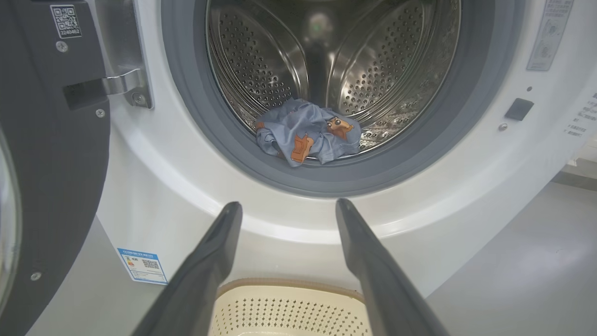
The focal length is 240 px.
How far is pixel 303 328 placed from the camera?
0.410m

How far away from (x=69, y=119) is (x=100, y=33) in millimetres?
71

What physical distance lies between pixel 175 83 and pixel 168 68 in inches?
0.54

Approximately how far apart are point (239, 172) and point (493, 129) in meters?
0.288

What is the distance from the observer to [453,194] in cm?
29.9

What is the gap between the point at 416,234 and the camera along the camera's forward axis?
0.328 m

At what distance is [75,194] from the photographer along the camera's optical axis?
19.0 cm

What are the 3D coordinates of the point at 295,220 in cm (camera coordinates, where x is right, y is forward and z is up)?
(-0.5, 33.4, -7.3)

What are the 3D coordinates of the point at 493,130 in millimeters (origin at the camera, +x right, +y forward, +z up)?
(211, 253, 41)

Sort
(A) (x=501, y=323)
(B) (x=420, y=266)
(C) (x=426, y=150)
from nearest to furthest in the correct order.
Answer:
(C) (x=426, y=150) < (B) (x=420, y=266) < (A) (x=501, y=323)

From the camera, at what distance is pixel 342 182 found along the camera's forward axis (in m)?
0.294

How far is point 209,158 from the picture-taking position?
0.882ft

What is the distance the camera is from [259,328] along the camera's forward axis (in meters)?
0.408

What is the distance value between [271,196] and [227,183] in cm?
5.8

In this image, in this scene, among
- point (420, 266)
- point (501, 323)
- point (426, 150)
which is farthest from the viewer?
point (501, 323)

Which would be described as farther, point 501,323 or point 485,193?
point 501,323

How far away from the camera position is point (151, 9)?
0.178 m

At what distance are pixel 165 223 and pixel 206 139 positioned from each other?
14.0 cm

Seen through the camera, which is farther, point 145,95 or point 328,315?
point 328,315

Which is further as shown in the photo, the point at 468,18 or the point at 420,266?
the point at 420,266

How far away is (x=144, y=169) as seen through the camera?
255 mm

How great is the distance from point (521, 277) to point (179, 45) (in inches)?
36.12

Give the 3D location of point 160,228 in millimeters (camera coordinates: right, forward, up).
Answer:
(-185, 316, -82)
